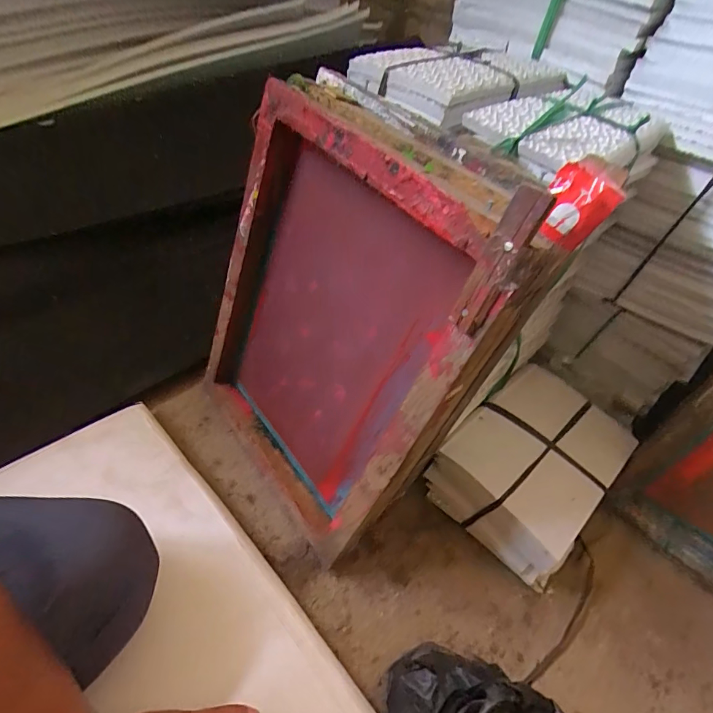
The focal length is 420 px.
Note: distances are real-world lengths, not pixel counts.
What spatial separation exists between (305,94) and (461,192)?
217 mm

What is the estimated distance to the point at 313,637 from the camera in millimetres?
482

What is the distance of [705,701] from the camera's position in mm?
507

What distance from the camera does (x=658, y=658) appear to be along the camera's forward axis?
0.534 m

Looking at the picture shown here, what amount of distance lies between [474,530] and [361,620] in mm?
194

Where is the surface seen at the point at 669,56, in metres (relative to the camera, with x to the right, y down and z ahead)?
(0.362, -0.347, 0.489)

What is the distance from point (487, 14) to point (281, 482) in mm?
663

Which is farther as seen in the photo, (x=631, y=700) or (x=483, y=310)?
(x=631, y=700)

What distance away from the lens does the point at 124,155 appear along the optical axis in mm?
686

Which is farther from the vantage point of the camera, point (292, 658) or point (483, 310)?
point (292, 658)

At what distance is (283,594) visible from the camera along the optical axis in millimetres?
506

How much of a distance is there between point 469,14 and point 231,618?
78.3cm

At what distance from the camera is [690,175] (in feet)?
1.658

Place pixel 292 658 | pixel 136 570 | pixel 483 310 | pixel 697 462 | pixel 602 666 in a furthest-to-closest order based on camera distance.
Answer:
pixel 697 462
pixel 602 666
pixel 292 658
pixel 136 570
pixel 483 310

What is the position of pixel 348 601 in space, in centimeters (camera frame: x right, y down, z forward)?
(-1.0, 30.8, 53.2)

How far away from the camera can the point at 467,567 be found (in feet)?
1.896

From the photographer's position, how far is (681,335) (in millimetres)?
608

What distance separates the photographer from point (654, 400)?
0.680 m

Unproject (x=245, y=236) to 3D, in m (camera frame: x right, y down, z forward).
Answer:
(-0.147, -0.159, 0.559)

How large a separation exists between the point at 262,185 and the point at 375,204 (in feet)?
0.525

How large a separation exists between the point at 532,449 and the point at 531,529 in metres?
0.110

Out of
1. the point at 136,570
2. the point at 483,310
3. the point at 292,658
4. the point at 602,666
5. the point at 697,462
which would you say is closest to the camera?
the point at 483,310

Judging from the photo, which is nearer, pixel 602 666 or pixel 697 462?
pixel 602 666
